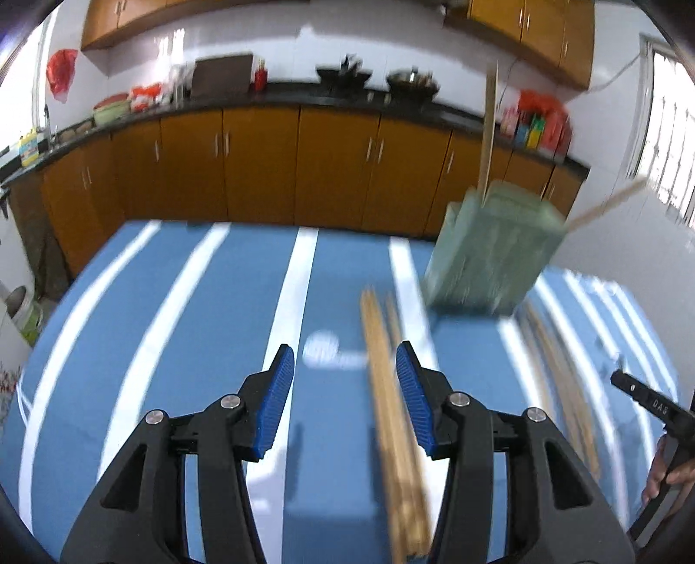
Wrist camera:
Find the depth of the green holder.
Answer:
approx. 23.6 centimetres
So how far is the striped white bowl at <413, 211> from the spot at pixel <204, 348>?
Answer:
not in this picture
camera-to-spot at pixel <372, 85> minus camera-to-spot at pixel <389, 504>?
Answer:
approx. 127.9 centimetres
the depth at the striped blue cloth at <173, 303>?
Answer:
approx. 25.3 centimetres
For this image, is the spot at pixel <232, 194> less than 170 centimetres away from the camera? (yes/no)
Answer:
yes
